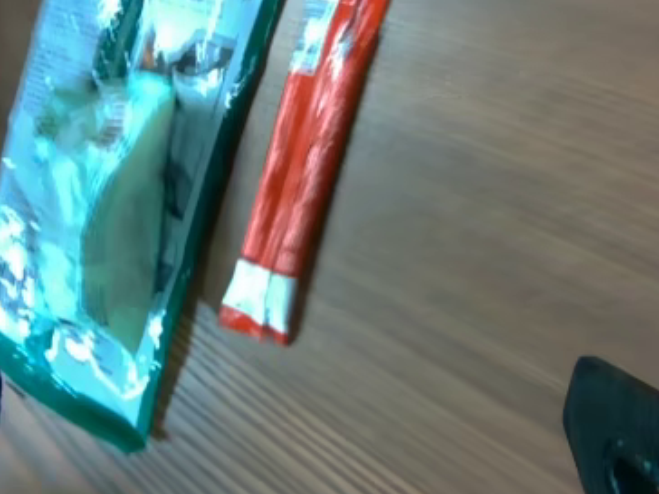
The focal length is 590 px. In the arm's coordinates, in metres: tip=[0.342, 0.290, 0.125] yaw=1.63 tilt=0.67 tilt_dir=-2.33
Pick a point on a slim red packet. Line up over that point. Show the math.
Slim red packet: at (346, 4)
Where the gripper would land: (461, 278)
Gap right in the picture ≈ -0.043 m
Gap up in the picture ≈ 0.107 m
Picture right, in the arm's axes = (cos(yaw), sin(yaw)) = (cos(1.63), sin(1.63)) = (-0.059, 0.998)
Picture up, in the arm's axes = (-sin(yaw), cos(yaw)) = (-0.998, -0.059)
Move = gap right × picture right + gap up × picture up = -0.043 × (-0.059, 0.998) + 0.107 × (-0.998, -0.059) = (-0.104, -0.049) m
New position = tip + move = (0.342, 0.290) + (-0.104, -0.049) = (0.238, 0.241) m
Distance to move = √((-0.104)² + (-0.049)²) = 0.115 m
Lined up before the move (within 0.02 m)? 0.115 ≥ 0.02, so no
